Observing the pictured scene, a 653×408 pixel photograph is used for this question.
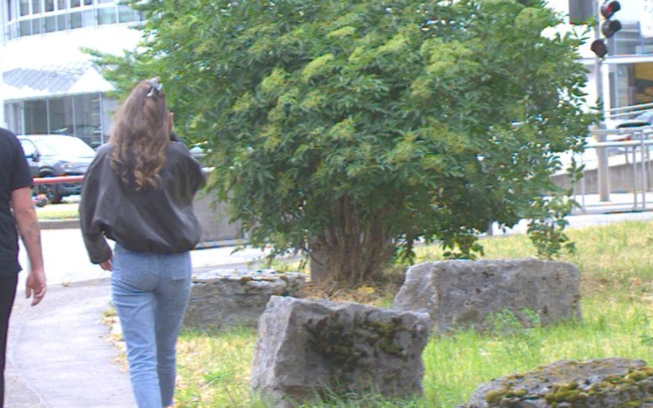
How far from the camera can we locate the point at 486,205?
20282mm

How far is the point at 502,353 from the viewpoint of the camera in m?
15.2

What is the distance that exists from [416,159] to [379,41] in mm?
1049

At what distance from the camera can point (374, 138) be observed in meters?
19.0

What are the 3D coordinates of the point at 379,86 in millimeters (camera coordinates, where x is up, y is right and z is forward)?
(803, 365, 19139)

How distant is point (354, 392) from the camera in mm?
12289

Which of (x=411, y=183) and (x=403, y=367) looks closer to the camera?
(x=403, y=367)

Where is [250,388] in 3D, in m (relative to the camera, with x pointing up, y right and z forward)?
(-0.92, -0.38, 14.00)

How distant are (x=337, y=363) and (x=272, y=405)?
0.47 meters

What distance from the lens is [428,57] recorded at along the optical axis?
19298 mm

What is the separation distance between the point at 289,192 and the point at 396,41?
1.30 m

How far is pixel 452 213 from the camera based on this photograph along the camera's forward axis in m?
19.3

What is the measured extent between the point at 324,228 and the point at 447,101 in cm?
137

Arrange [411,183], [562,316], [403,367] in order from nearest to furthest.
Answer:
[403,367] → [562,316] → [411,183]

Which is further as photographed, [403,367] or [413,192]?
[413,192]

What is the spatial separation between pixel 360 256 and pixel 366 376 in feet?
25.3

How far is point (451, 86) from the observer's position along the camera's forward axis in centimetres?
1898

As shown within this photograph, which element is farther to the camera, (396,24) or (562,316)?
(396,24)

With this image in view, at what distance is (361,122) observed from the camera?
19616 mm

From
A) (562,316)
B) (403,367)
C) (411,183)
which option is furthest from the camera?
(411,183)

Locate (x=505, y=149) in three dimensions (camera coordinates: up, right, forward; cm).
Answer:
(37, 124, 1929)

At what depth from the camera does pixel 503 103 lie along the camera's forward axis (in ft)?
64.6

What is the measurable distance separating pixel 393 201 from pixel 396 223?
0.60 feet
